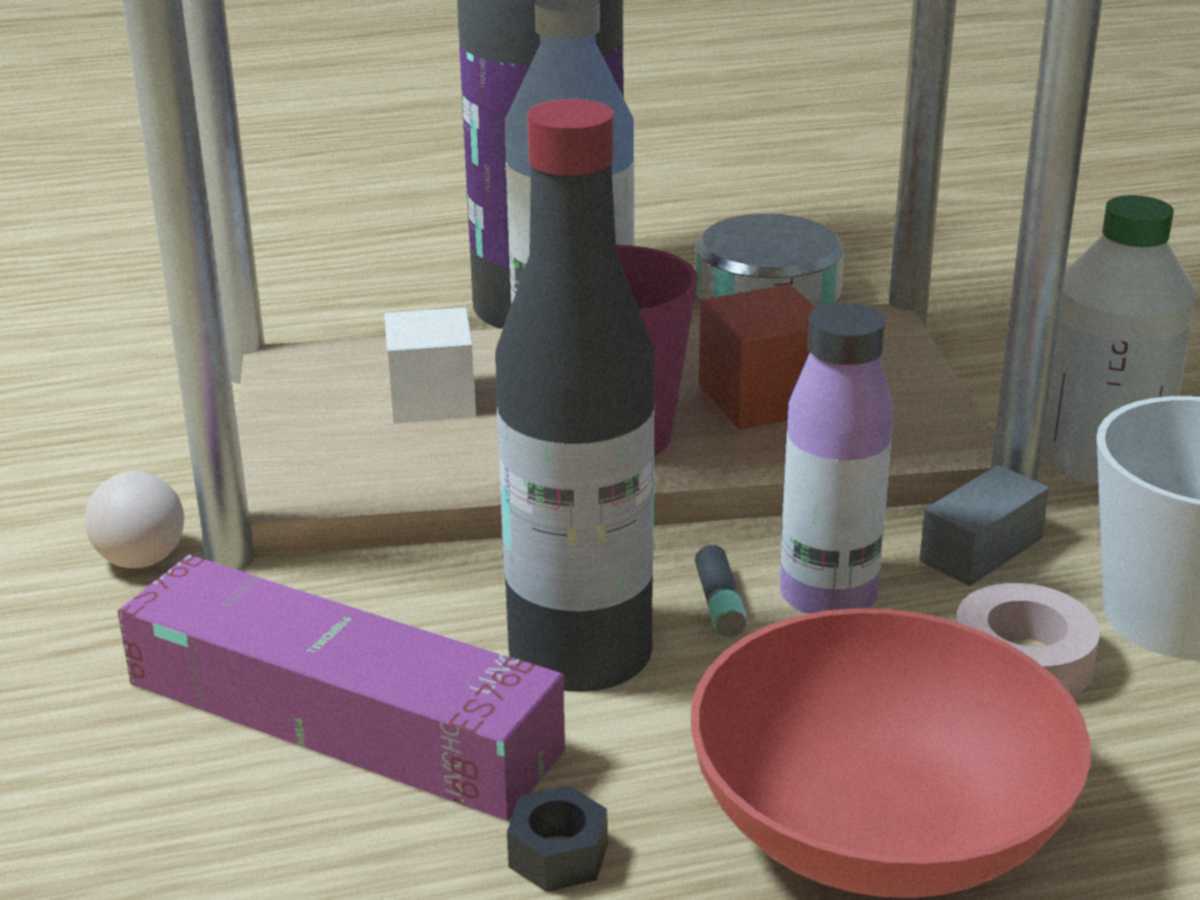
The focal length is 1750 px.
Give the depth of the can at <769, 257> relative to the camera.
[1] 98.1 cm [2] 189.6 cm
1
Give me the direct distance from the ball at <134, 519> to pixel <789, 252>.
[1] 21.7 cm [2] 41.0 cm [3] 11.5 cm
2
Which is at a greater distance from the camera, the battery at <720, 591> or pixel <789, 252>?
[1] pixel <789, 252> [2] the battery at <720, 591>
1
